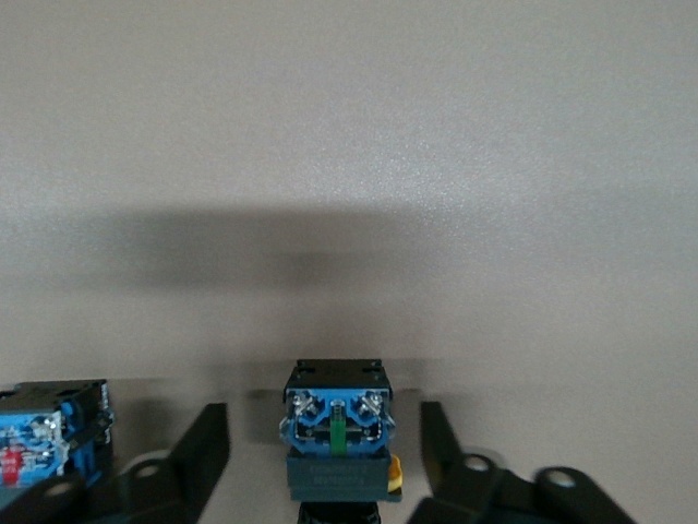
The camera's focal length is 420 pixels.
How far to the side of the end effector does the yellow button located at 395,474 lie (inches)? 1.0 in right, approximately.
Depth reading at the yellow button located at 395,474 (inches)? The yellow button located at 395,474 sits about 5.4 in away.
